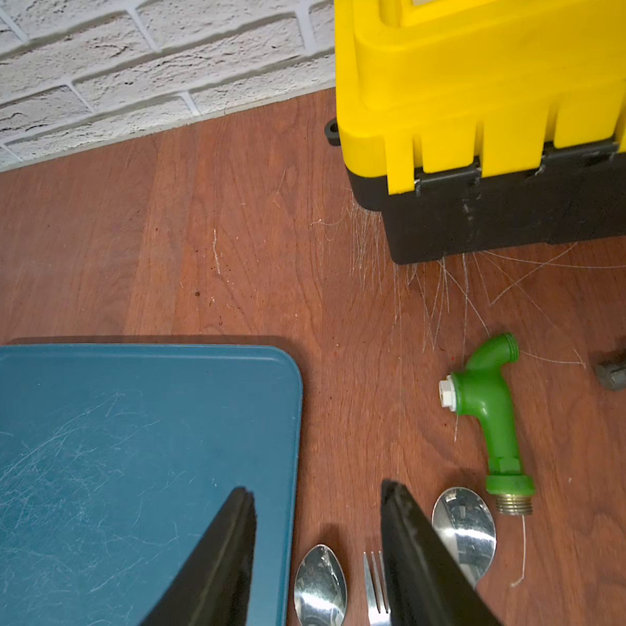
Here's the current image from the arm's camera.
- Listing them right to left as the camera sees them, which should I name first, the spoon at (318, 583) or the green hose fitting at (488, 412)?
= the green hose fitting
- Exchanging the spoon at (318, 583) with the green hose fitting at (488, 412), does the spoon at (318, 583) travel toward the image's left or right side?
= right
